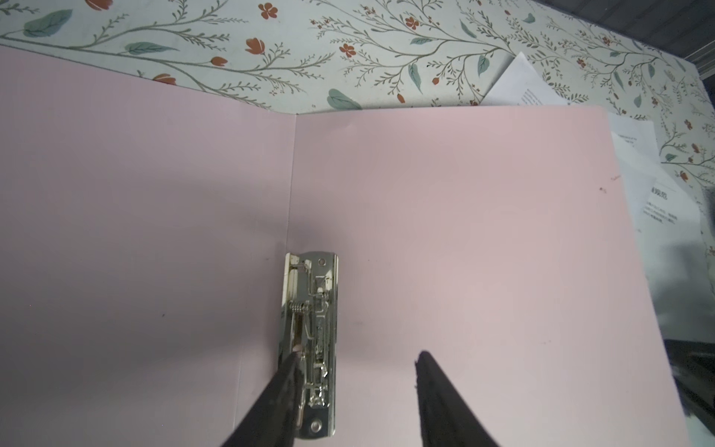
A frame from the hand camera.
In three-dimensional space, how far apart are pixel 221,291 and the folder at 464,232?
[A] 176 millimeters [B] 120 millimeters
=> A
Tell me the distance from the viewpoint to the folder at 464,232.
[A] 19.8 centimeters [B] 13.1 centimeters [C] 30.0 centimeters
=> A
